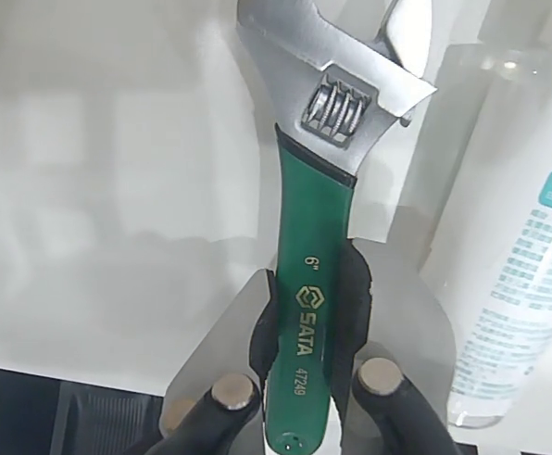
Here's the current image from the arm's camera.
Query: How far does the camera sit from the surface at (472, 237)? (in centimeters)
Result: That's 9.8 cm.
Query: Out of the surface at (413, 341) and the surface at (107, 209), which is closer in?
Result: I'd say the surface at (413, 341).
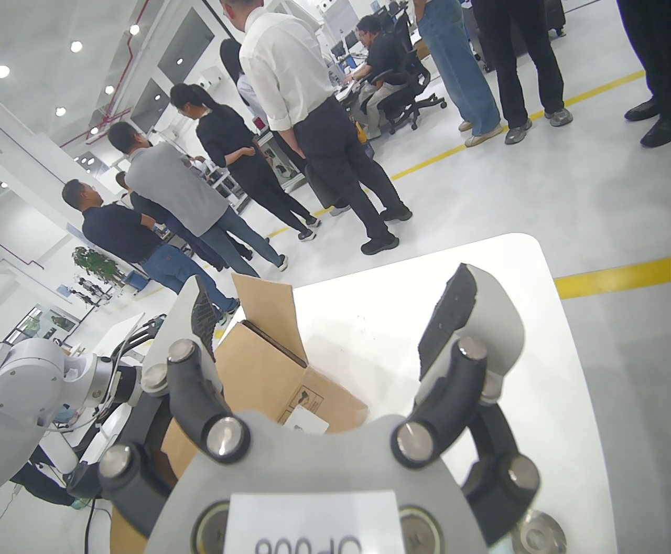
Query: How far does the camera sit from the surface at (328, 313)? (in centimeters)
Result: That's 69.0 cm.
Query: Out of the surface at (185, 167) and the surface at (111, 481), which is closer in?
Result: I'd say the surface at (111, 481).
